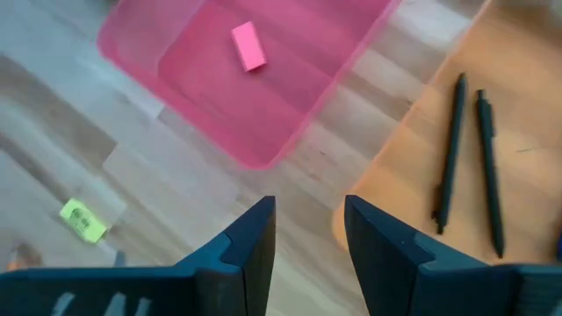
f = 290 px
Prompt: What depth would a depth sensor at the camera report for the pink eraser at [249, 45], in cm? Tell me briefly.
Response: I'd estimate 28.3 cm.

Prompt: I'm wondering how far pixel [414, 26] is from the yellow-green eraser at [83, 219]. (Unit: cm) Tell me briefly.
Response: Approximately 38.5 cm.

Prompt: Determine whether the pink bin at [289, 80] is positioned farther from the camera than pixel [32, 31].
Response: no

Prompt: how far away is the yellow-green eraser at [83, 219] from the camera in this shot
(Unit: cm) Tell me briefly.
Response: Estimated at 29.5 cm.

Prompt: Range to the orange bin at [518, 114], in cm? Tell me briefly.
Response: It's about 25.3 cm away.

Prompt: Guess how far pixel [414, 26] is from the lens. (Unit: cm) Tell me briefly.
Response: Looks like 27.2 cm.

Prompt: How far does pixel [363, 145] lie from the point of view of this shot, in cm? Tell me briefly.
Response: Looks like 27.0 cm.

Prompt: How far is it from the pink eraser at [249, 45] over to the pink bin at [289, 80], in cm? Tell me briefly.
Response: Estimated: 5.3 cm.

